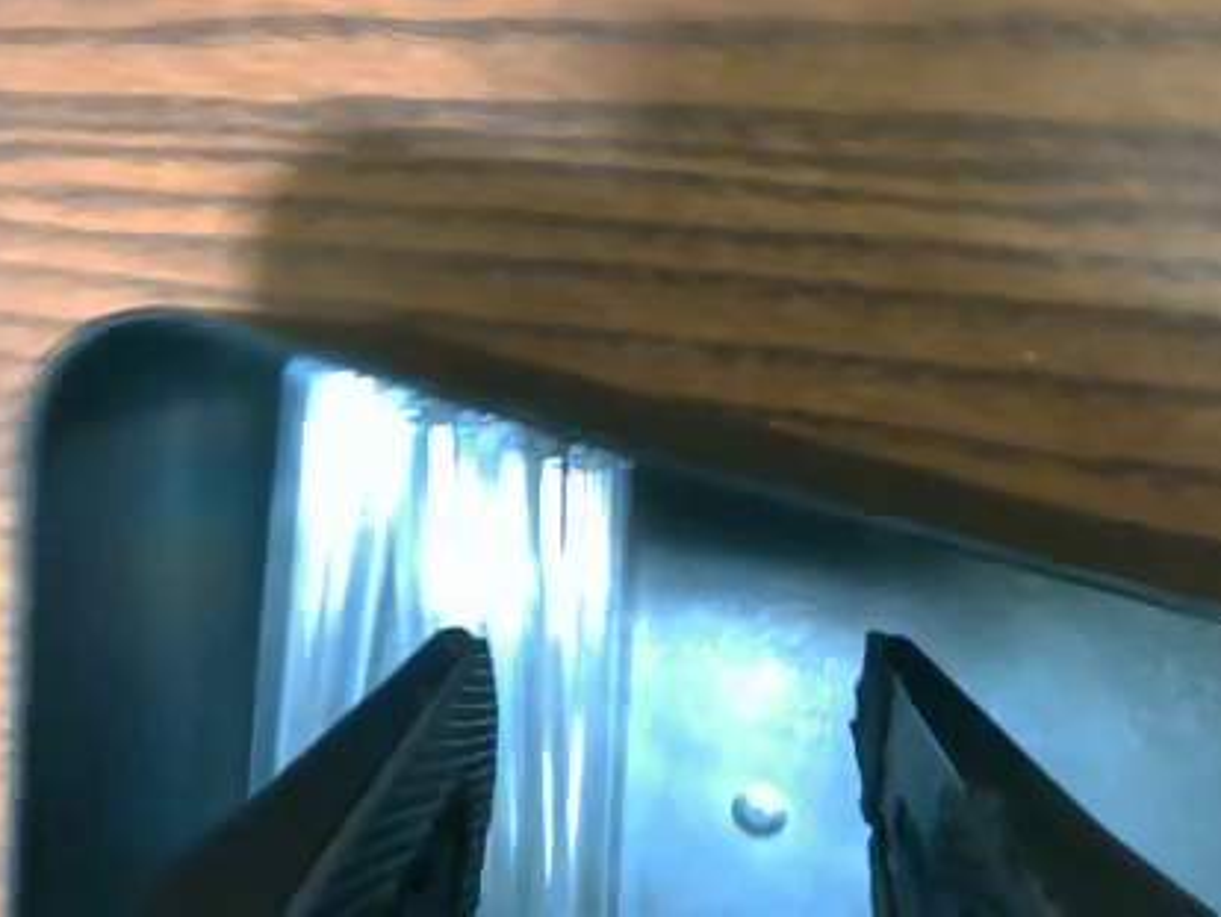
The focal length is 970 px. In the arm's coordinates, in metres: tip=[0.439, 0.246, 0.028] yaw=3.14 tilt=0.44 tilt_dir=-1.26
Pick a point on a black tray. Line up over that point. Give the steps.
Black tray: pixel (131, 623)
Going straight down, the gripper lands at: (745, 543)
Error right in the picture ≈ -0.081 m
Error up in the picture ≈ -0.007 m
Picture right, in the arm's axes = (cos(yaw), sin(yaw)) = (cos(3.14), sin(3.14)) = (-1.000, 0.002)
Picture up, in the arm's axes = (-sin(yaw), cos(yaw)) = (-0.002, -1.000)
Move = error right × picture right + error up × picture up = -0.081 × (-1.000, 0.002) + (-0.007) × (-0.002, -1.000) = (0.081, 0.007) m
Target = tip + move = (0.439, 0.246) + (0.081, 0.007) = (0.520, 0.253) m
Distance to move = √(0.081² + 0.007²) = 0.081 m
Lined up before moving (within 0.02 m)? 0.081 ≥ 0.02, so no
